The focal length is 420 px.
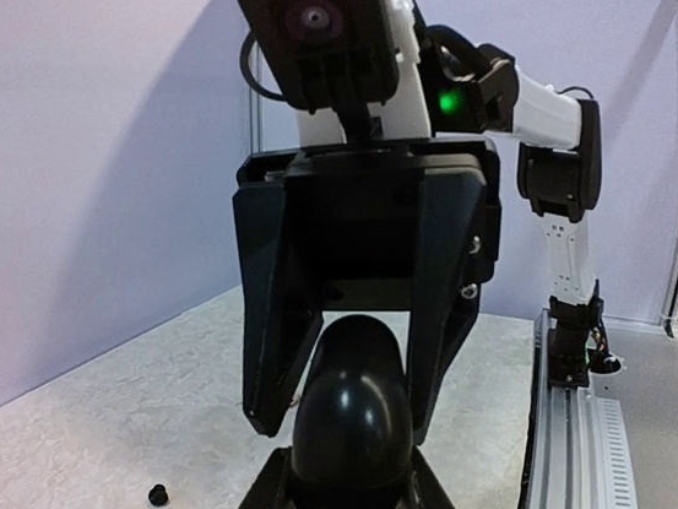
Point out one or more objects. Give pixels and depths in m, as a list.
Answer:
- black egg-shaped charging case (353,416): 0.073 m

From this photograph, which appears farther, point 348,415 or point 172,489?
point 172,489

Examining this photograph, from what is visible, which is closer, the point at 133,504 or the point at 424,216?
the point at 424,216

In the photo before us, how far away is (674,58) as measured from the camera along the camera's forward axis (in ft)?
1.904

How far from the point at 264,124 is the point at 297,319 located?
98.0 centimetres

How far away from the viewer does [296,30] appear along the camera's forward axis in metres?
0.097

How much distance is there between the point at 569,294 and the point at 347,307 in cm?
51.9

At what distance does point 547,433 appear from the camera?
46.7 cm

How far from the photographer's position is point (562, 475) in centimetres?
39.0

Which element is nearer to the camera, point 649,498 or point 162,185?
point 649,498

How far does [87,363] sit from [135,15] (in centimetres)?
65.9

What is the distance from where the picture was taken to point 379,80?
0.362 ft

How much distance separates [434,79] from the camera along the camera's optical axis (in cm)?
22.8

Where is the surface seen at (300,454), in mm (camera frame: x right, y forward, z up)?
(-7, 72, -37)

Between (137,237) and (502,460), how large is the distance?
2.402ft

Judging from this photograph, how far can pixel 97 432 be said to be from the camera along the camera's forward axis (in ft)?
1.530

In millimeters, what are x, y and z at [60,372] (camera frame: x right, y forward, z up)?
(-496, 611, -211)

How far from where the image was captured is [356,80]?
0.111m
